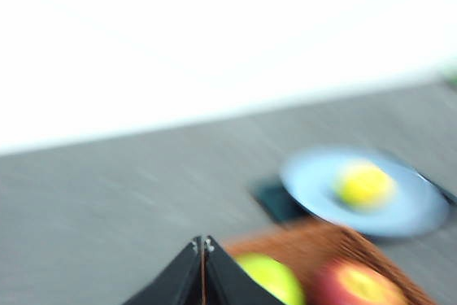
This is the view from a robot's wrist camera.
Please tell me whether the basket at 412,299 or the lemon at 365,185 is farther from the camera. The lemon
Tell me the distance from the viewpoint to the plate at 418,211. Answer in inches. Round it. About 21 inches
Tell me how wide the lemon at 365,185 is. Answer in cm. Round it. About 7 centimeters
